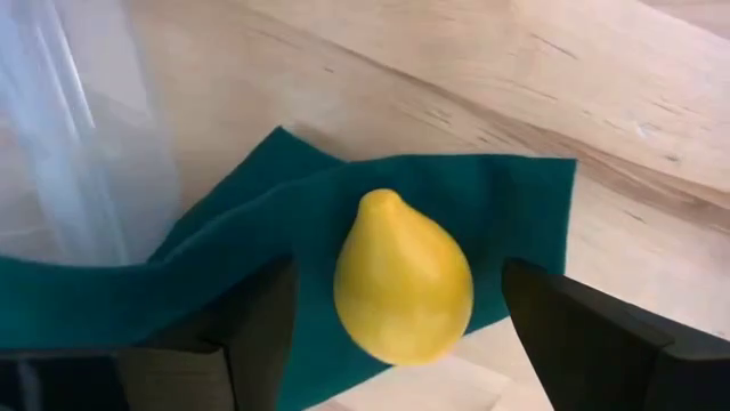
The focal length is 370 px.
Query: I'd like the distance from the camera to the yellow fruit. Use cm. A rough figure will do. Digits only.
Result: 11
